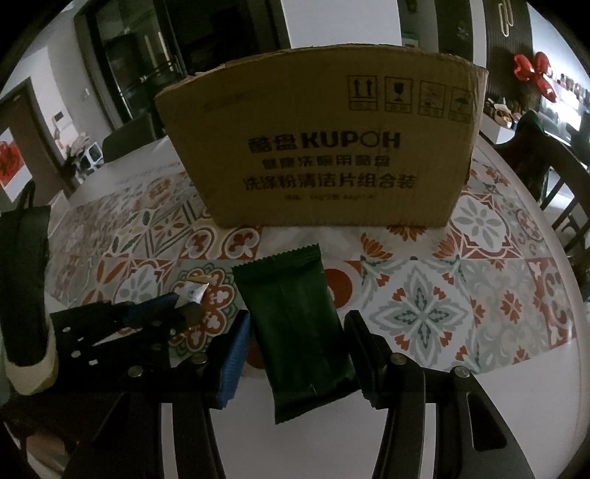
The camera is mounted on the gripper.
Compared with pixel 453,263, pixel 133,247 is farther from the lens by 87 millimeters.
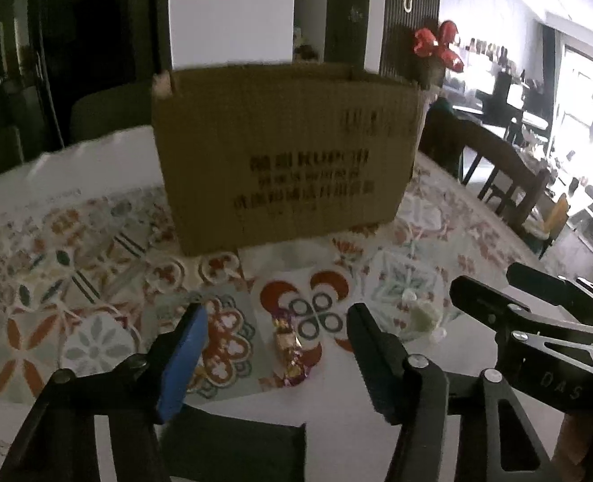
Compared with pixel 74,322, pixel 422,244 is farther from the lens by 105 millimeters.
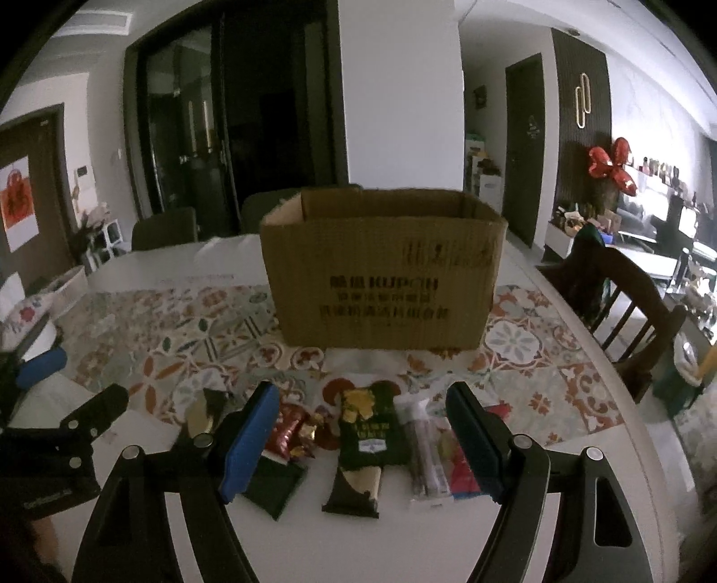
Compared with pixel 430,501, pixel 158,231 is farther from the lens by 592 millimeters.
